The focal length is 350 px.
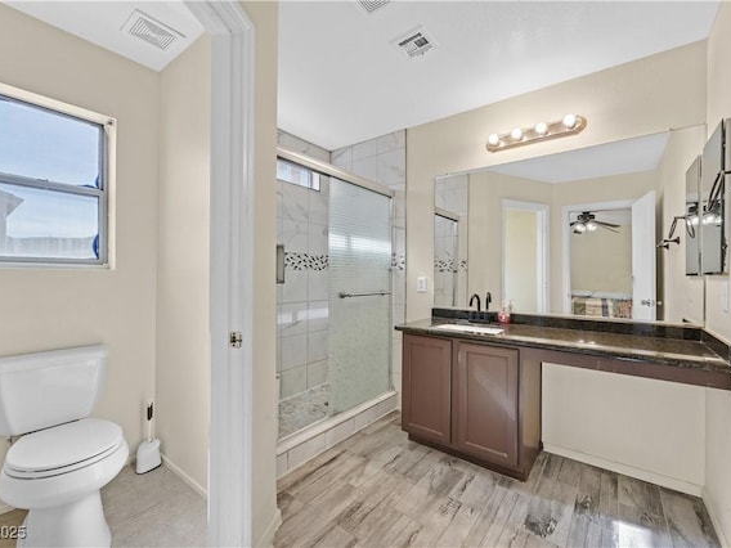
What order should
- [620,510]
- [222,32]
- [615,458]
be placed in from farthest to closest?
[615,458], [620,510], [222,32]

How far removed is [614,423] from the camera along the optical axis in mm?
2037

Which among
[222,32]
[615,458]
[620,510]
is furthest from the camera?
[615,458]

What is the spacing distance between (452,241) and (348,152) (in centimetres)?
138

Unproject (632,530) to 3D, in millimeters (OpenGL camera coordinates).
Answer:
(1204, -1157, -1558)

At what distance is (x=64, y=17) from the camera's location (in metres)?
1.78

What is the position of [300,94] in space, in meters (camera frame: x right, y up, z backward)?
(-0.44, 1.22, -2.35)

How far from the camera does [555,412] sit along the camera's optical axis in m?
2.24

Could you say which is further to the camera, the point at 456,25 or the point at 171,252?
the point at 171,252

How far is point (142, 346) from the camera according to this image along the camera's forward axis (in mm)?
2190

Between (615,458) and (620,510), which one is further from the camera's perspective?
(615,458)

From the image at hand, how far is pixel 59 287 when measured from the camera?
1893mm

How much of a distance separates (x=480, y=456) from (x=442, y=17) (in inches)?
92.3

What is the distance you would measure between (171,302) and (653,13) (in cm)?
289

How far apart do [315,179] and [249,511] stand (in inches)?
88.3

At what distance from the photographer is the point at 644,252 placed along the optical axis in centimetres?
198

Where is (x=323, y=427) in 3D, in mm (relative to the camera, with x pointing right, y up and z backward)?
(-278, -1024, -2303)

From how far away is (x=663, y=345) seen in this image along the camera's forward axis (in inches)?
67.5

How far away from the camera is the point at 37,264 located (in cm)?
187

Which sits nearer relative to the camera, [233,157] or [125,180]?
[233,157]

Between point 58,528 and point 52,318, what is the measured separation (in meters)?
1.01

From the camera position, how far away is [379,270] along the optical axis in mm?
2889

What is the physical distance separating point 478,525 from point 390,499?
426 millimetres
